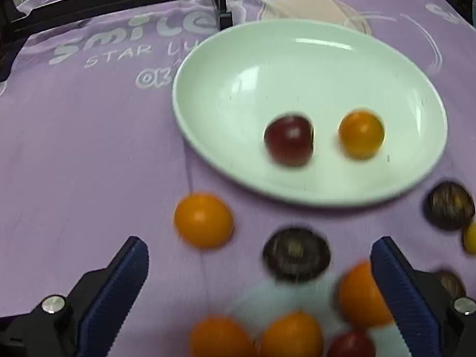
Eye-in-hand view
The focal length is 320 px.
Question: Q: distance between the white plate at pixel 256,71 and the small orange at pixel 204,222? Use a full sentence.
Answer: From the white plate at pixel 256,71 to the small orange at pixel 204,222 it is 19.3 centimetres.

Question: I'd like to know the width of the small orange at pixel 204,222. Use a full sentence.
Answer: The span of the small orange at pixel 204,222 from edge to edge is 3.8 centimetres.

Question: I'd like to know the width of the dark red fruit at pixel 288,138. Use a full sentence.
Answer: The dark red fruit at pixel 288,138 has a width of 3.6 centimetres.

